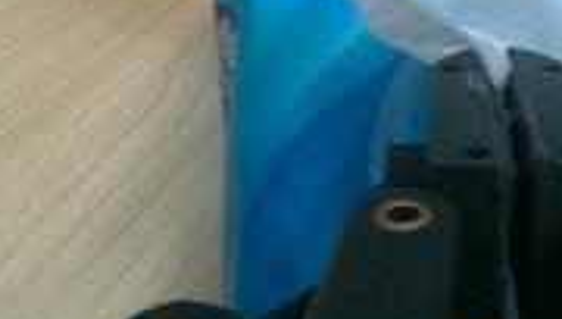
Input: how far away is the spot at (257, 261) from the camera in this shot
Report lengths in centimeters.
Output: 11.7 centimeters
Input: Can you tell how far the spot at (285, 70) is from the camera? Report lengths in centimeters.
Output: 12.8 centimeters
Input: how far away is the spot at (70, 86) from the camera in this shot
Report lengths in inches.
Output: 8.2 inches
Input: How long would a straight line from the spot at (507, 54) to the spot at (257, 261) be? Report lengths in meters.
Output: 0.053 meters
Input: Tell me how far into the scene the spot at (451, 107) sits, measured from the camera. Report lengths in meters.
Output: 0.087 meters
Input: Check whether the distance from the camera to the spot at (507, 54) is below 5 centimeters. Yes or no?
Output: no
